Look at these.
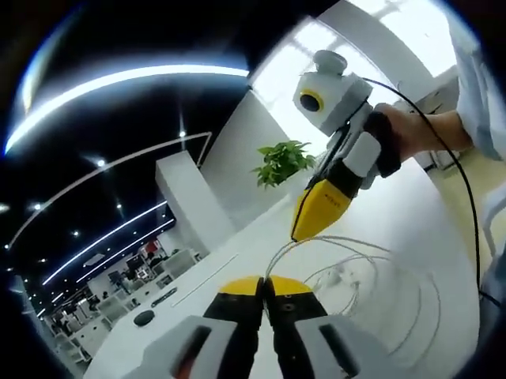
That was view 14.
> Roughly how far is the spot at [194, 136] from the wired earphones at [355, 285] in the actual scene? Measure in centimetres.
351.4cm
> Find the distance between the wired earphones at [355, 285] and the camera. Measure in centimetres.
11.9cm
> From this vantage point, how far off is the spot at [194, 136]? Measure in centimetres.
302.5cm
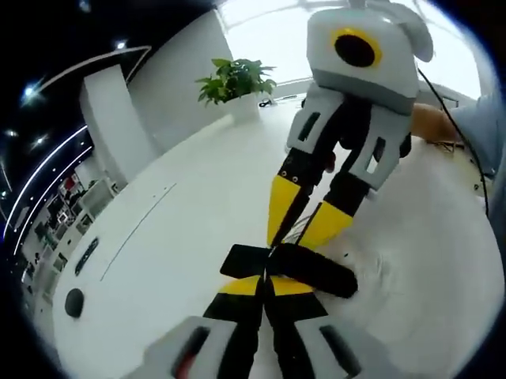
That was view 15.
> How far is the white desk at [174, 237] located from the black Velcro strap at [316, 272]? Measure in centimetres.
18.6cm
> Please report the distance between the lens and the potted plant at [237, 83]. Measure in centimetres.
60.1cm
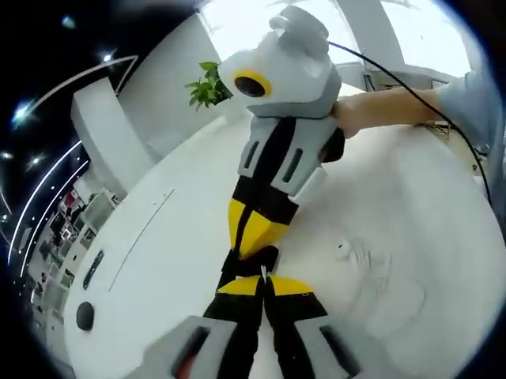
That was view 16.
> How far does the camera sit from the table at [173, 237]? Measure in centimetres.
21.8cm
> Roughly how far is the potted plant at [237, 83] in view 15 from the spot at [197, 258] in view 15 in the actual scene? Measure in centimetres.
72.2cm
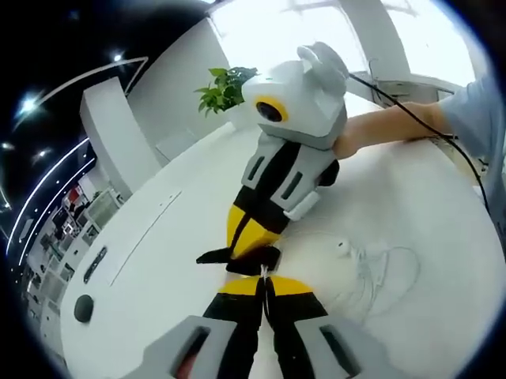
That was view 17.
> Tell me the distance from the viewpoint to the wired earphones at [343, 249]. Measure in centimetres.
12.3cm
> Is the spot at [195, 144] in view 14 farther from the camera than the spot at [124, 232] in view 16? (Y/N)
Y
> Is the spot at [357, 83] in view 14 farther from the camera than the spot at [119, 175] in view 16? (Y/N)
N
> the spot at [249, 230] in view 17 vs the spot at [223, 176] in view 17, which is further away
the spot at [223, 176] in view 17
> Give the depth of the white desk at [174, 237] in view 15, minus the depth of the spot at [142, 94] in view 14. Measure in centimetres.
-127.6cm
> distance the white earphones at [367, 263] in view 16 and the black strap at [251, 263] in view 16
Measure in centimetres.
9.2cm
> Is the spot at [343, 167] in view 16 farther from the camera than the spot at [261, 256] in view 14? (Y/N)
N
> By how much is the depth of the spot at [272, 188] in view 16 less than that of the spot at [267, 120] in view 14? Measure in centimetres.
246.6cm
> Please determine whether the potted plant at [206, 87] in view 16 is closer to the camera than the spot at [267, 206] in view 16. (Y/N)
N
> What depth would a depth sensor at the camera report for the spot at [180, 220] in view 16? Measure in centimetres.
24.4cm
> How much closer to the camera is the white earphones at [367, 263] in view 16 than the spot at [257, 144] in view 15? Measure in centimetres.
28.6cm
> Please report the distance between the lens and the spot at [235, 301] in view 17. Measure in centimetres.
7.3cm
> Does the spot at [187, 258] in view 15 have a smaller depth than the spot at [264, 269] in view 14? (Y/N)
Y
